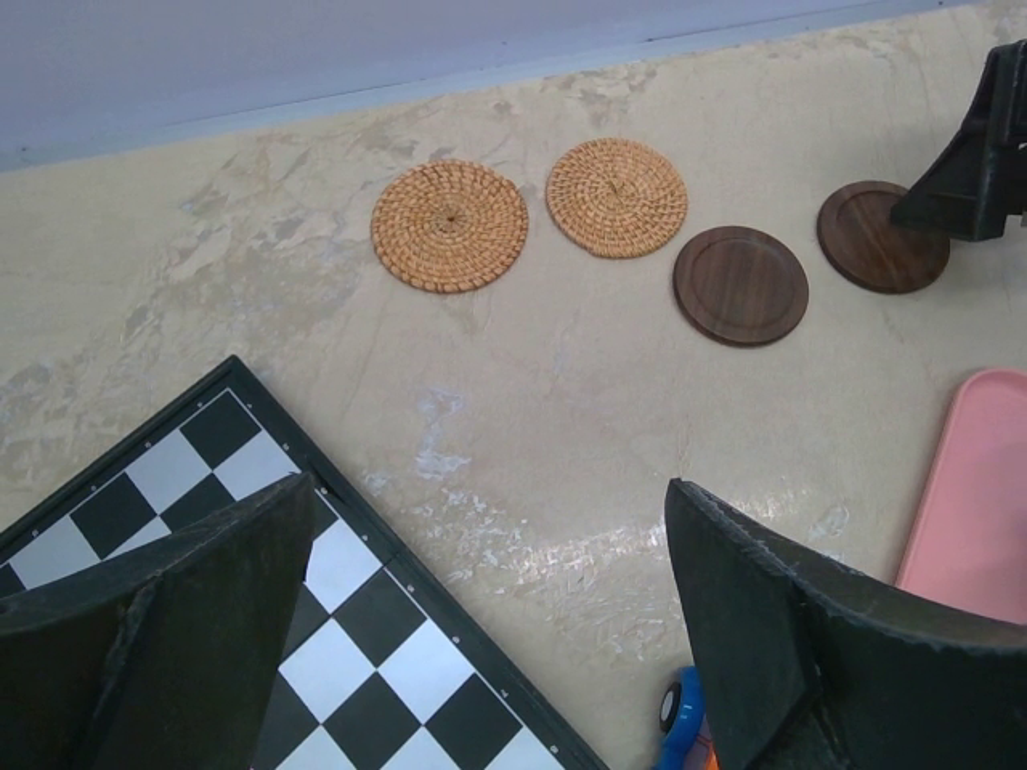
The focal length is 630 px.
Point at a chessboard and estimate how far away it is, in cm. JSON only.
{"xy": [390, 682], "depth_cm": 31.2}
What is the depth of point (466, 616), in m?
0.325
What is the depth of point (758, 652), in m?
0.092
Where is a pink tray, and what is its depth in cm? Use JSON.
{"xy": [965, 562], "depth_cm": 35.5}
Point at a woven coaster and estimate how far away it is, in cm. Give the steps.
Location: (451, 220)
Edges: (371, 226), (527, 226)
Apparent span = 527 − 371 = 156 px
Physical span ≈ 10.7 cm
Distance from the camera = focal length × physical span / apparent span = 630 × 10.7 / 156 = 43.2 cm
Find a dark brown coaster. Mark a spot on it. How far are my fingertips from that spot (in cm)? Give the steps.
Where the fingertips would meet: at (489, 493), depth ≈ 14.8 cm
Dark brown coaster: at (740, 281), depth ≈ 41.4 cm
Forward = object depth − fingertip depth = 41.4 − 14.8 = 26.6 cm
Right of the fingertips ≈ 15.2 cm
Down from the fingertips ≈ -9.6 cm
Total distance = √(forward² + right² + down²) = √(26.6² + 15.2² + (-9.6)²) = 32.1 cm
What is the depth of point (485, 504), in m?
0.366
